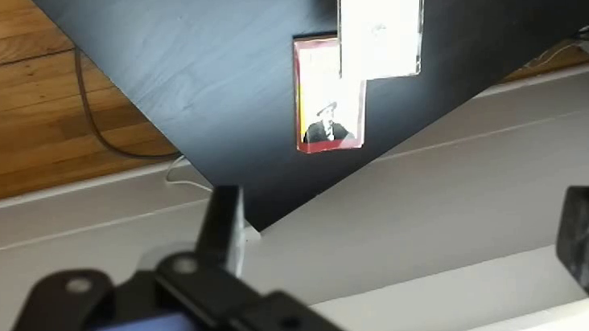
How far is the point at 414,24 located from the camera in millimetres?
743

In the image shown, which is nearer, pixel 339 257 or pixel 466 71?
pixel 466 71

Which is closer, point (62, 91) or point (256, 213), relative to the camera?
point (256, 213)

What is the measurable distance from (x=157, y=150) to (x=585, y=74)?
1.104m

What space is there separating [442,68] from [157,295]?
0.846 meters

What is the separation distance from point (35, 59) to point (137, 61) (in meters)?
0.678

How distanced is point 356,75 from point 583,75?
0.946 m

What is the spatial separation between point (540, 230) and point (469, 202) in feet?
0.467

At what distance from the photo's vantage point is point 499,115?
1388mm

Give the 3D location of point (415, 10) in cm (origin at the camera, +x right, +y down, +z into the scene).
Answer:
(15.1, -19.5, 73.2)

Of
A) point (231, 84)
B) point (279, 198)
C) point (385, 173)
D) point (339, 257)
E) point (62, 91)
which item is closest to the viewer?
point (231, 84)

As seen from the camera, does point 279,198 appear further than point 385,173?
No

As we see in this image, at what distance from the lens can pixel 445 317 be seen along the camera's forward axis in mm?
943

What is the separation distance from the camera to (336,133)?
91.8 centimetres

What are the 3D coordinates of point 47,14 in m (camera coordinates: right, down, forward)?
(-0.320, -0.197, 0.756)

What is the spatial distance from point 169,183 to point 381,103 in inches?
27.72

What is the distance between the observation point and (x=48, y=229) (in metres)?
1.376

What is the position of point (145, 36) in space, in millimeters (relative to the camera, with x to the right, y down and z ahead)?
(-203, -176, 796)

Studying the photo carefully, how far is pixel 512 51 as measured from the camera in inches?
35.64

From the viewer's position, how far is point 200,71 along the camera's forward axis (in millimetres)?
839

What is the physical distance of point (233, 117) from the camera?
890 millimetres

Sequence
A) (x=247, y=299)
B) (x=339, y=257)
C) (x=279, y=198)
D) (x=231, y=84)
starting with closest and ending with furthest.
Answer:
(x=247, y=299) → (x=231, y=84) → (x=279, y=198) → (x=339, y=257)

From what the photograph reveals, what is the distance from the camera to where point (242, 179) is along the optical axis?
0.954m
